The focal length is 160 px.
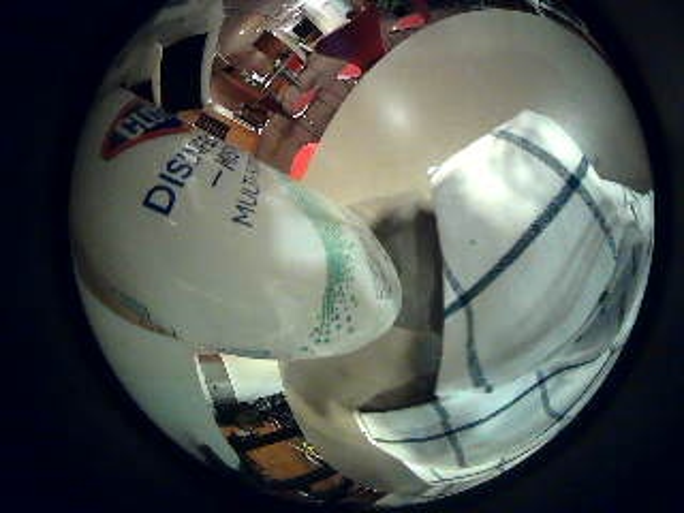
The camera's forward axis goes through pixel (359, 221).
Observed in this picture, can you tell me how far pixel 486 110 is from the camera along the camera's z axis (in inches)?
3.45

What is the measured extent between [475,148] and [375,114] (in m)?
0.126

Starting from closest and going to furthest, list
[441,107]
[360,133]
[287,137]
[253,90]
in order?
[441,107]
[360,133]
[287,137]
[253,90]

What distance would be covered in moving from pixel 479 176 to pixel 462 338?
0.060 meters

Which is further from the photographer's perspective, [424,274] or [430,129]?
[430,129]

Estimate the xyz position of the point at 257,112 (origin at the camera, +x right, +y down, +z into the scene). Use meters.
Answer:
(-2.844, -2.747, 3.361)

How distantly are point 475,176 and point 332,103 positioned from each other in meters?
2.417

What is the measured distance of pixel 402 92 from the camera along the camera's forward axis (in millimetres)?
140

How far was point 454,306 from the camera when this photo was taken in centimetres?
5.2

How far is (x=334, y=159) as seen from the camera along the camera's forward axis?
6.54 inches

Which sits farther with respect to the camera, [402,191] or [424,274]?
[402,191]

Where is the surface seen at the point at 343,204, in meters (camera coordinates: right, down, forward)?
(-0.018, -0.009, 0.140)

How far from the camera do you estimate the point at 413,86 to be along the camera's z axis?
13.4cm

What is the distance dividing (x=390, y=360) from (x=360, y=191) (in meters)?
0.126

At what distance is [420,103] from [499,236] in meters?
0.136

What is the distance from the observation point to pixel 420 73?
0.445ft

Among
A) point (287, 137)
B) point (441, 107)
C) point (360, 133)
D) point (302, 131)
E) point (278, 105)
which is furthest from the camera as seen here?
point (287, 137)

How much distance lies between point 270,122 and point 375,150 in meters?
4.682

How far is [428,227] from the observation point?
0.309 ft

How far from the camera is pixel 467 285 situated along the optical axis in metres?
0.049

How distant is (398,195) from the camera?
0.112 m

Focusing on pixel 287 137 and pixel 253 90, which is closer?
pixel 287 137

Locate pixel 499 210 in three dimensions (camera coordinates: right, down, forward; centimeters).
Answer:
(4.5, -0.1, 4.3)
